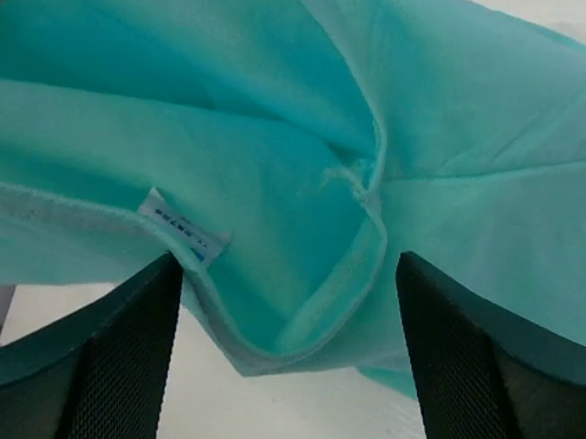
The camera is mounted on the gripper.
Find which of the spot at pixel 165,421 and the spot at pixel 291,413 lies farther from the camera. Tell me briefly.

Farther: the spot at pixel 165,421

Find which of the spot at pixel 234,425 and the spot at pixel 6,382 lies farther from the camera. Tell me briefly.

Farther: the spot at pixel 234,425

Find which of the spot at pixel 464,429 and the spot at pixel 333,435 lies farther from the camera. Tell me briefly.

Farther: the spot at pixel 333,435

